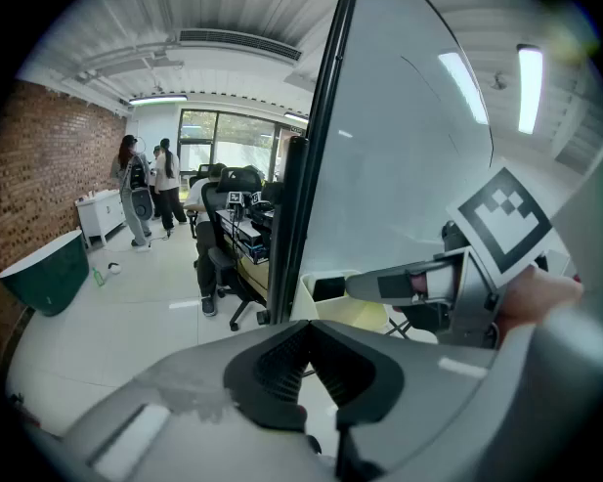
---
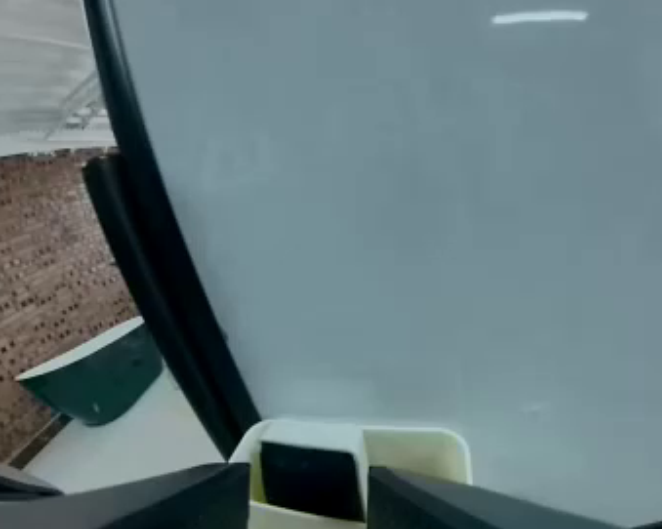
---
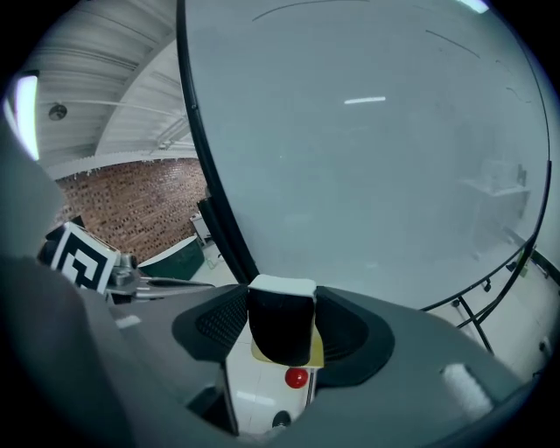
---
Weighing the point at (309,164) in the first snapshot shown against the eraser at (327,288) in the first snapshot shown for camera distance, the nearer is the point at (309,164) in the first snapshot shown.
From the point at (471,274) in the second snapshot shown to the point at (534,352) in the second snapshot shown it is 4.1cm.
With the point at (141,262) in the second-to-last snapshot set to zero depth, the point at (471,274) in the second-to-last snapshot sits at -2.7cm.
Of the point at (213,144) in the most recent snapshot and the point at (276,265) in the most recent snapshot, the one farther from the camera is the point at (276,265) in the most recent snapshot.
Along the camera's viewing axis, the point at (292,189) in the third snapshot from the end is 14.2cm out.
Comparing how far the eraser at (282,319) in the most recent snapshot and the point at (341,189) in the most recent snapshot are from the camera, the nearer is the eraser at (282,319) in the most recent snapshot.
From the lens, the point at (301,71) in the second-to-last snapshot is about 9.1cm away.
